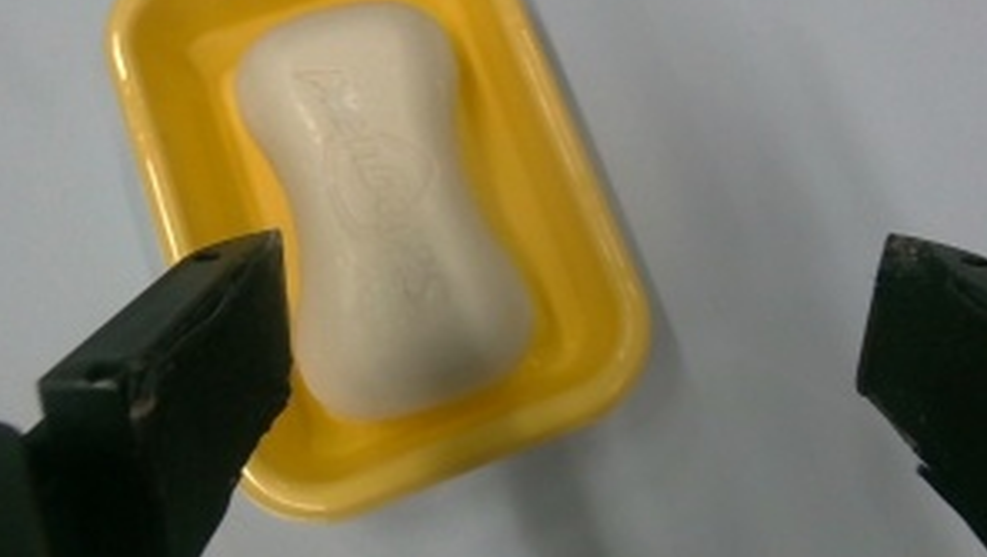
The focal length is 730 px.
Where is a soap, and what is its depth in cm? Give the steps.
Position in the image: (381, 208)
Edges: (314, 16), (436, 401)
Span in the image = √((436 - 314)² + (401 - 16)²) = 404 px
Actual span ≈ 8.6 cm
Distance = focal length · actual span / span in the image = 730 · 8.6 / 404 = 15.5 cm
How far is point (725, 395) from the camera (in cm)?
18.6
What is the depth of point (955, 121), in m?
0.21
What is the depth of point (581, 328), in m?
0.17
